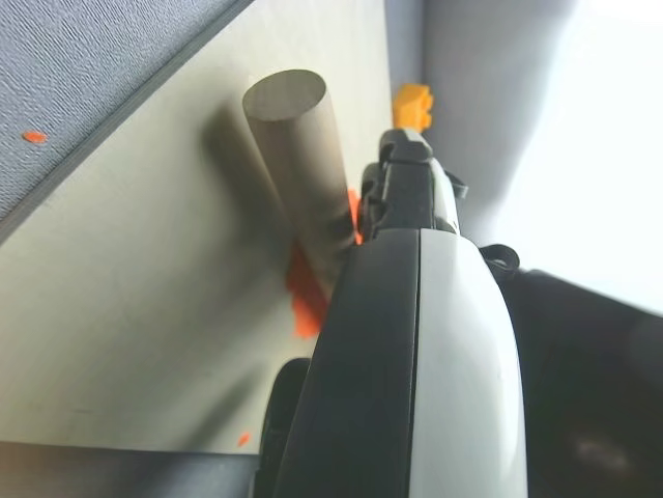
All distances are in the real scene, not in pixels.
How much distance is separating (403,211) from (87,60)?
81 mm

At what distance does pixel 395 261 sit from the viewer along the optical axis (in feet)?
0.23

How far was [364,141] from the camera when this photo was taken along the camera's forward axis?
0.672ft

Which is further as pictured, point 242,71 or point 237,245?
point 237,245

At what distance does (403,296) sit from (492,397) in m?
0.02

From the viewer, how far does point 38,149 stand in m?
0.07

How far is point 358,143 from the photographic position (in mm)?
199

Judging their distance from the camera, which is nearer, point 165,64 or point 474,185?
point 165,64

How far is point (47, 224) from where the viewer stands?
71mm

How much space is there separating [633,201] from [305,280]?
341 mm

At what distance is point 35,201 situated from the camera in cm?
7.0

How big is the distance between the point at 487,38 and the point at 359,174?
150 millimetres

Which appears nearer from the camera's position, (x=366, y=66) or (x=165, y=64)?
(x=165, y=64)

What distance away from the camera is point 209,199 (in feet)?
0.36

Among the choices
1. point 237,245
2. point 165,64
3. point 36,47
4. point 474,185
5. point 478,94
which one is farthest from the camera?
point 474,185

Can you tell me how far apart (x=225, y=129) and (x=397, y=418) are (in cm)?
10.0

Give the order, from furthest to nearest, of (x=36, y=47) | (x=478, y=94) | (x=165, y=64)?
(x=478, y=94), (x=165, y=64), (x=36, y=47)

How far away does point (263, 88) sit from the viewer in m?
0.09

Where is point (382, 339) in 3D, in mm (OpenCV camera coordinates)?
(4, 14, 61)

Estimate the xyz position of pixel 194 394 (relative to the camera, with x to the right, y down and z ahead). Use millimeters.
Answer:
(-66, 53, 133)

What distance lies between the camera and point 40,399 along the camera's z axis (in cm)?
8.0

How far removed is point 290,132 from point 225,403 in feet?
0.43

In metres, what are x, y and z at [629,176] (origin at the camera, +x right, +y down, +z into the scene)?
(0.254, -0.079, 0.306)
